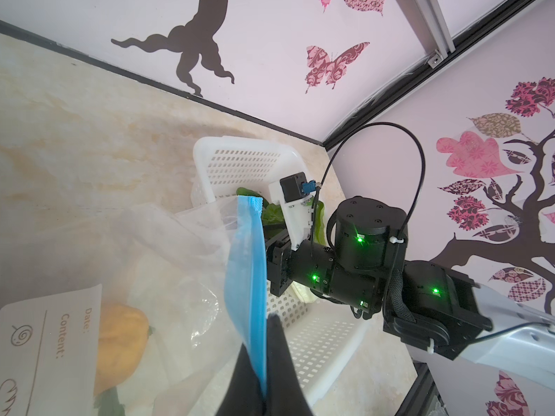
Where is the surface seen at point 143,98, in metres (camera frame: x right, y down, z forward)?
(-0.249, -0.190, 0.408)

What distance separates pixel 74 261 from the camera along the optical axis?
25.7 cm

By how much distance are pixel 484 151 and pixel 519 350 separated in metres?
0.58

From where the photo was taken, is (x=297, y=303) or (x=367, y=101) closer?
(x=297, y=303)

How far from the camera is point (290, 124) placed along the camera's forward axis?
0.77 m

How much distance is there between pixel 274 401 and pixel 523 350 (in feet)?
0.98

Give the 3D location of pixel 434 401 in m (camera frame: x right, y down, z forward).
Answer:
(0.408, 0.475, 0.666)

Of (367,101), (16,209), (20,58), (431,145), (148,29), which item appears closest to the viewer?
(16,209)

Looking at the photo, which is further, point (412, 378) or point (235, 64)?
point (412, 378)

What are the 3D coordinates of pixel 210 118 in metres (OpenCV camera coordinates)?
(-0.153, -0.190, 0.513)

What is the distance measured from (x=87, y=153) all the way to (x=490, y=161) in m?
0.88

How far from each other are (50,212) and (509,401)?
99.0cm

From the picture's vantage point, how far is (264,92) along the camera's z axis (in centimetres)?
61.7

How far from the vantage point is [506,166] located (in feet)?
2.03

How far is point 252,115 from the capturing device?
67.0 cm

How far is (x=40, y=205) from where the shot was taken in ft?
0.83

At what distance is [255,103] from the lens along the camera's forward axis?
63.7cm

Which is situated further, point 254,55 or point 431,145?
point 431,145

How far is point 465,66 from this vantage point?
670 millimetres

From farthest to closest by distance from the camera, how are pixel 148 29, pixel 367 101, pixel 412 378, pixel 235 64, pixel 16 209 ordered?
pixel 367 101
pixel 412 378
pixel 235 64
pixel 148 29
pixel 16 209

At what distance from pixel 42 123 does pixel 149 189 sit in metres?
0.15

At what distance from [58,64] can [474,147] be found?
0.92 meters

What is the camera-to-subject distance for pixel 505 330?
0.24 m
